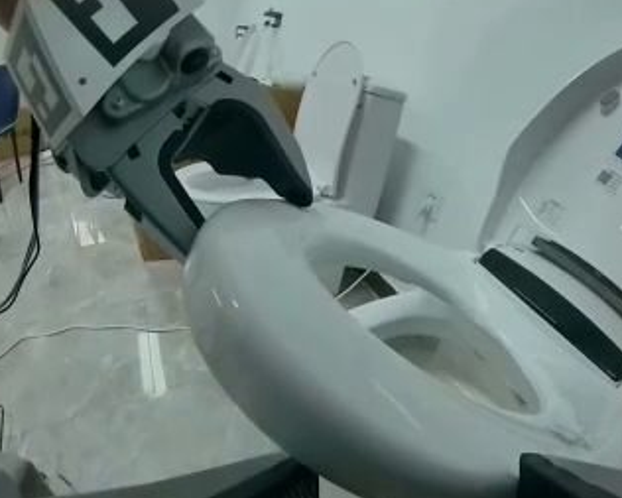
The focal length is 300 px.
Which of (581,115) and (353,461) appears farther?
(581,115)

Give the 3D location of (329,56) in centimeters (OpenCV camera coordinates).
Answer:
(2.6, -59.8, 90.4)

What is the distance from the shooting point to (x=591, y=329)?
0.909 ft

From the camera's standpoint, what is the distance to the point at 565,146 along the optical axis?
0.396 meters

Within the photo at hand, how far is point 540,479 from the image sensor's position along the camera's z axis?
0.151 ft

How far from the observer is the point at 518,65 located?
1.826 feet

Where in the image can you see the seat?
(333, 392)

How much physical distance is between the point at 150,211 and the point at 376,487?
0.166 metres

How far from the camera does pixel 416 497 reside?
6.2 centimetres

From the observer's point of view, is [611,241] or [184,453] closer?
[611,241]

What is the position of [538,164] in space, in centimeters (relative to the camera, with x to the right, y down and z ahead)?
(38.8, -17.5, 43.7)

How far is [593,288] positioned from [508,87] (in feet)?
1.686

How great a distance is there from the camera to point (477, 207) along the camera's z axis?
695 millimetres

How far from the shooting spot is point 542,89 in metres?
0.508

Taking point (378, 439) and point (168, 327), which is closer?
point (378, 439)

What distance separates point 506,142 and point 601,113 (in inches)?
10.24

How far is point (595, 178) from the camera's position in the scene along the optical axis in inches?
13.69

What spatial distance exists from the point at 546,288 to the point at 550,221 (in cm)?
13.7
